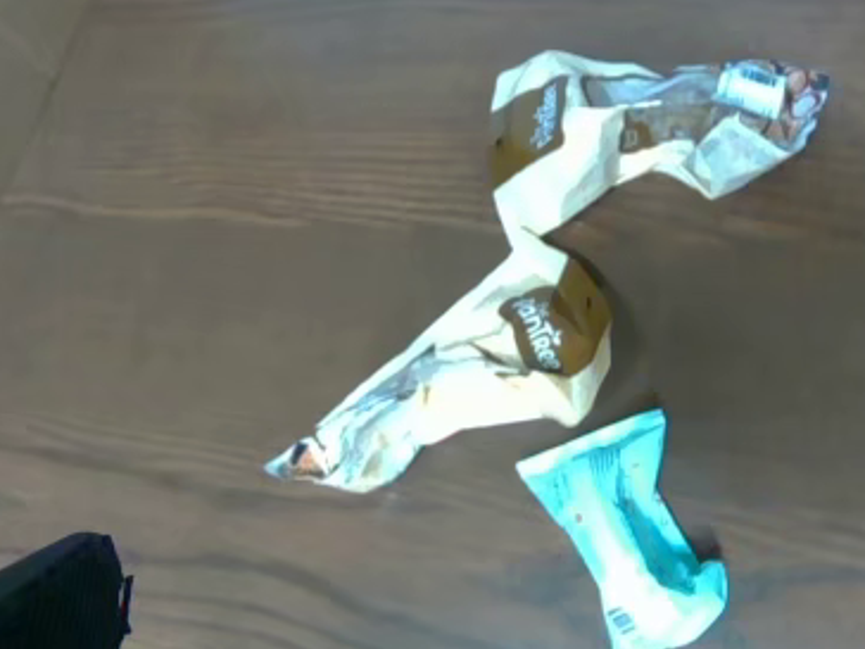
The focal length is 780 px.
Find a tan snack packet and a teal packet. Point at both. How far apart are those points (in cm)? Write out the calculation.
Tan snack packet: pixel (507, 364), depth ≈ 43.4 cm
Teal packet: pixel (590, 476), depth ≈ 39.9 cm
Gap across the image ≈ 6.9 cm
Depth gap = 43.4 − 39.9 = 3.5 cm
Straight-line distance = √(gap across the image² + depth gap²) = √(6.9² + 3.5²) = 7.7 cm
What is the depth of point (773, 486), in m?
0.418
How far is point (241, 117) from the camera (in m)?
0.615
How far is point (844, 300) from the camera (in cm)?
44.7
